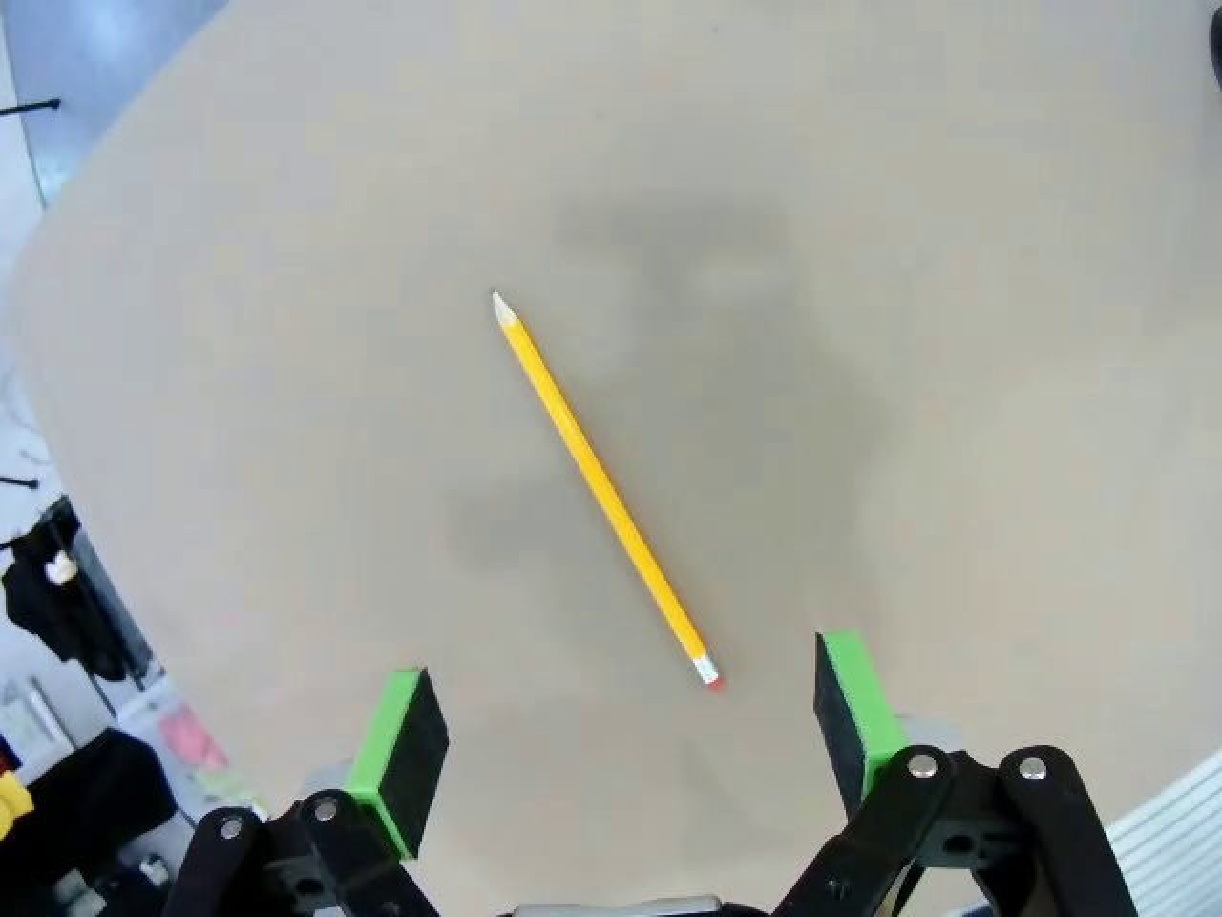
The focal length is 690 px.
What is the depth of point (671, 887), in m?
0.31
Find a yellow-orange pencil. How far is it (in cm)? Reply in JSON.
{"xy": [516, 333], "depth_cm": 25.8}
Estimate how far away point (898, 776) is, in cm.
9.2
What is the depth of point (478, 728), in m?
0.30
